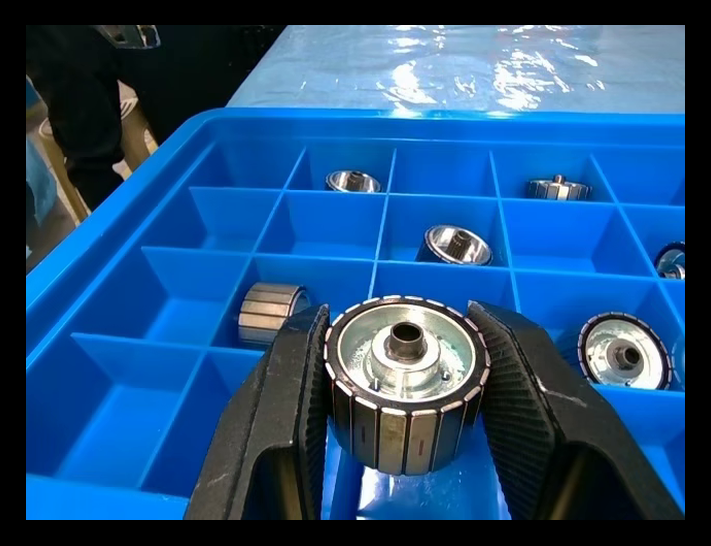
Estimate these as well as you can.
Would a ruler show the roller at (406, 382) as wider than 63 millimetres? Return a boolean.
False
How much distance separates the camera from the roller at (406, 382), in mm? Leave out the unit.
74
